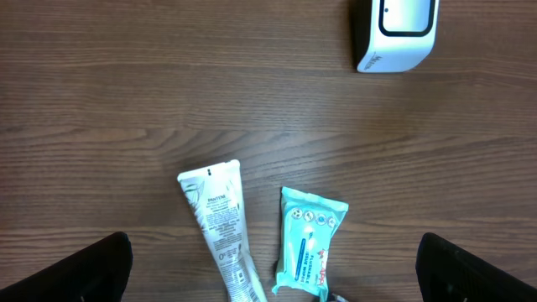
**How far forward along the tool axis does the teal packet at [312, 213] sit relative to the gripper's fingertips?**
roughly 0.205 m

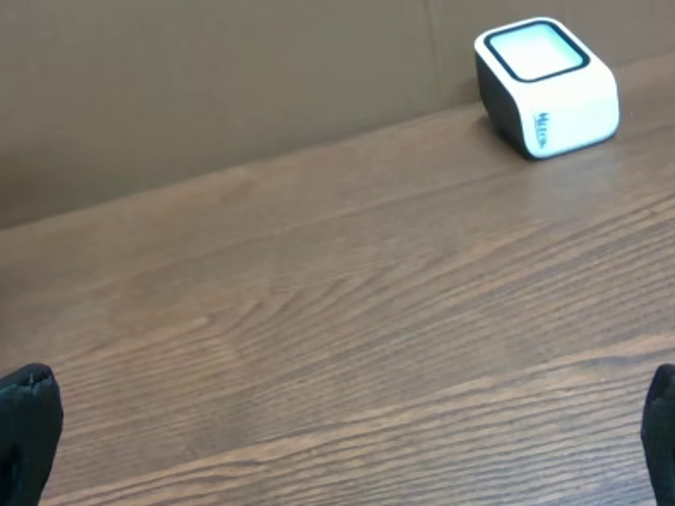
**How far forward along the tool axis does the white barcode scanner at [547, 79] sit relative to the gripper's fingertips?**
roughly 0.403 m

